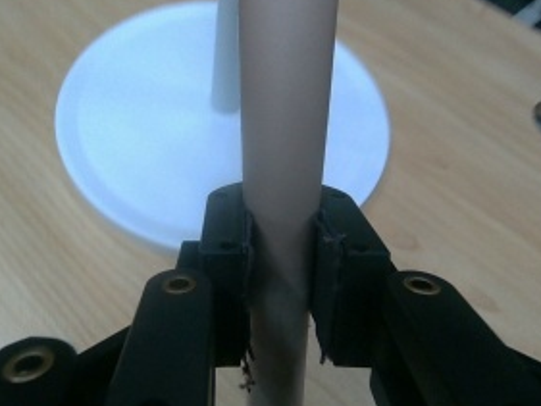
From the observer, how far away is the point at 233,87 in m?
0.252

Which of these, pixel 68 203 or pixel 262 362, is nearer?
pixel 262 362

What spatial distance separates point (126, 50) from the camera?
0.283m

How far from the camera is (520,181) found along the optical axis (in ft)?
0.936

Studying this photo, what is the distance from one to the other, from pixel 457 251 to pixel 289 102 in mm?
210

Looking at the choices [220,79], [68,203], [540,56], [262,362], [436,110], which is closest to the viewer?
[262,362]

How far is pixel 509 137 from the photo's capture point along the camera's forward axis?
0.305 meters

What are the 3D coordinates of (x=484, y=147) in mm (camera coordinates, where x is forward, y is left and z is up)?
(297, -144, 38)

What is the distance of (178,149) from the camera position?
0.250 meters

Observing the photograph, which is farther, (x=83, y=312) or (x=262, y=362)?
(x=83, y=312)

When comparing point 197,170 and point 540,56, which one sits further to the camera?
point 540,56

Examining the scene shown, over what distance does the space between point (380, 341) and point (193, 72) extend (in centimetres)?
24.8

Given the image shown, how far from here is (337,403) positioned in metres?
0.198

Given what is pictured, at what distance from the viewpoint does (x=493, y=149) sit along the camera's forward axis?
0.297 metres

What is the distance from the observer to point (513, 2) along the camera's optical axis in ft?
4.821

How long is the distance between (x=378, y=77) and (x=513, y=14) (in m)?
1.424

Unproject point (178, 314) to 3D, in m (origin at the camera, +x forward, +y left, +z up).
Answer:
(0.064, 0.014, -0.017)

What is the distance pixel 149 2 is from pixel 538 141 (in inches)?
12.14

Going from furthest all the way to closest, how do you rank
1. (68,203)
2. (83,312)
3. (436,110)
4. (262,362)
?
(436,110) → (68,203) → (83,312) → (262,362)

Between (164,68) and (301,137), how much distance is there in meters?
0.233

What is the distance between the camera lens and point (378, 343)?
0.079 metres

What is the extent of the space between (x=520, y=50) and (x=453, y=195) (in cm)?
17.0

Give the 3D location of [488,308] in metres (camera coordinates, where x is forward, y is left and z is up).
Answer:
(0.235, -0.116, -0.057)
